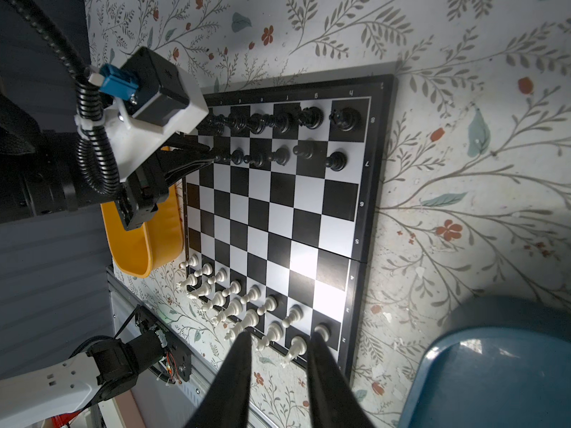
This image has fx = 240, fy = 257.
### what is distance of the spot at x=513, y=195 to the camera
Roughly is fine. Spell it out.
Six inches

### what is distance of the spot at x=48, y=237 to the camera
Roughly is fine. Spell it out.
Twenty-two inches

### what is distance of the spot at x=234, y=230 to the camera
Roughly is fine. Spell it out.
Twelve inches

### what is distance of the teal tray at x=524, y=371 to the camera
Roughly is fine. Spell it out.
Seven inches

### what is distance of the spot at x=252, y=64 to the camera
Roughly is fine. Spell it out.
Ten inches

